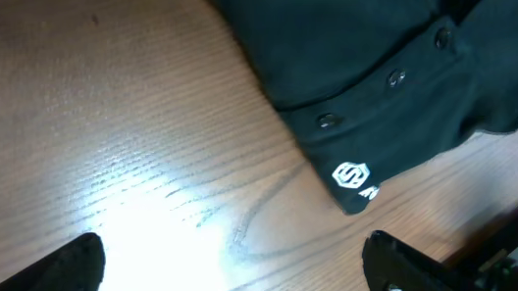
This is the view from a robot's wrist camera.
**sideways move needed to align with the fabric seen at [394, 43]?**
Estimate: 4.7 inches to the right.

**How far forward until the jaws are level with the fabric seen at [394, 43]?**
6.8 inches or so.

